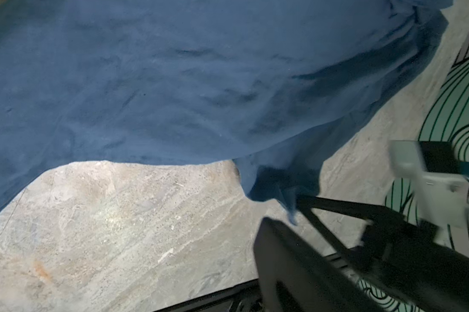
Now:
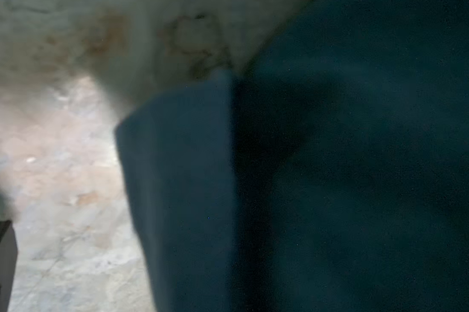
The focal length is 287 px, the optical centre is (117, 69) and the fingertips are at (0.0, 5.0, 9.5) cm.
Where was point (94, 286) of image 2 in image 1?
[50, 219]
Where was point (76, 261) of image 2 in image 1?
[36, 194]
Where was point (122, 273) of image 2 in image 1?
[66, 209]
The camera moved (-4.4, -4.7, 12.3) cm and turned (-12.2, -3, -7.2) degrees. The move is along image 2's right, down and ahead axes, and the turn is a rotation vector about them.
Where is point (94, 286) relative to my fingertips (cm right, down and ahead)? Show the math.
In image 1: (50, 219)
Lens distortion: small
Without the rotation = (50, 219) rotated by (12.2, 3, 7.2) degrees = (57, 139)
Parallax in y = 139 - 286 = -147 px
Pixels from centre = 139 - 69 = 70 px
Depth = (focal length * move down - pixels from centre * move ahead) / parallax = (287 * (-4.7) - 70 * 12.3) / (-147) = (-1348.9 - 861) / (-147) = -2209.9 / (-147) = 15.0 cm
Right of the camera ≈ -1.2 cm
Down from the camera ≈ 10.6 cm
From the fingertips = (right, down, depth) - fingertips = (-1.2, 10.6, 15.0) - (0.0, 5.0, 9.5) = (-1.2, 5.6, 5.5) cm
Would closing now pinch that exact spot? no
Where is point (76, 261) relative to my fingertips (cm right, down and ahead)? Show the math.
In image 1: (36, 194)
Lens distortion: small
Without the rotation = (36, 194) rotated by (12.2, 3, 7.2) degrees = (46, 116)
Parallax in y = 116 - 261 = -145 px
Pixels from centre = 116 - 69 = 47 px
Depth = (focal length * move down - pixels from centre * move ahead) / parallax = (287 * (-4.7) - 47 * 12.3) / (-145) = (-1348.9 - 578.1) / (-145) = -1927 / (-145) = 13.3 cm
Right of the camera ≈ -1.9 cm
Down from the camera ≈ 8.3 cm
From the fingertips = (right, down, depth) - fingertips = (-1.9, 8.3, 13.3) - (0.0, 5.0, 9.5) = (-1.9, 3.3, 3.8) cm
Would closing now pinch that exact spot? no
